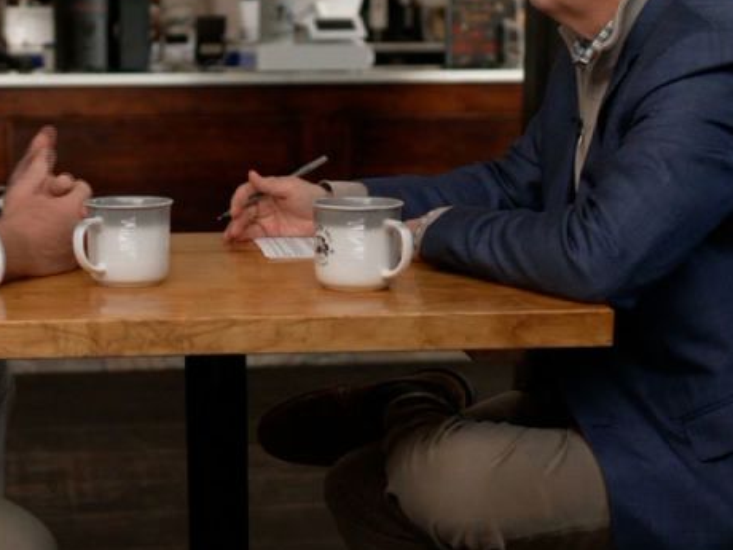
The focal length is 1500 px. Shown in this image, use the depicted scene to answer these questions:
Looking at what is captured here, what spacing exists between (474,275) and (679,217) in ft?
0.86

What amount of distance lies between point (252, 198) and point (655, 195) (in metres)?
0.66

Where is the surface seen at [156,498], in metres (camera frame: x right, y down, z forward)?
(-0.51, 0.54, 3.59)

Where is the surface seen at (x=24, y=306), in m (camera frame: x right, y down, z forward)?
(-0.37, 0.03, 1.58)

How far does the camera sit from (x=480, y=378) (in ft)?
16.1

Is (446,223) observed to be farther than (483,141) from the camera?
No

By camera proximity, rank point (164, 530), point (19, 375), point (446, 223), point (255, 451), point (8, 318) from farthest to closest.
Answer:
point (19, 375) → point (255, 451) → point (164, 530) → point (446, 223) → point (8, 318)

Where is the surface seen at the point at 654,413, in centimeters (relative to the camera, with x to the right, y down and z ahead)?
(34, 16, 182)

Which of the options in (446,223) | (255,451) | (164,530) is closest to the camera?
(446,223)

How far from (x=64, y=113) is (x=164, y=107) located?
38 cm

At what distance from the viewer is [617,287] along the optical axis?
1686mm

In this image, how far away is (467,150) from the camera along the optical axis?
19.5 feet

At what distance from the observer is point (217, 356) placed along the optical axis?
70.1 inches

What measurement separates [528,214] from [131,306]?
20.4 inches

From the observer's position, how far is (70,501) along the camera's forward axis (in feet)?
11.6

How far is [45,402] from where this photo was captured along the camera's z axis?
4.46 meters

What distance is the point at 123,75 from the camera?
5.52 meters

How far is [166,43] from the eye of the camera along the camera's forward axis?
7.45 metres

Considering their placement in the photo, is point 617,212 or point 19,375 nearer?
point 617,212

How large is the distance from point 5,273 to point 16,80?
386 centimetres

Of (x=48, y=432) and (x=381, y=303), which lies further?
(x=48, y=432)

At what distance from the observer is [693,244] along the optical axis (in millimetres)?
1736

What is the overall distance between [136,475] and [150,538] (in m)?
0.45
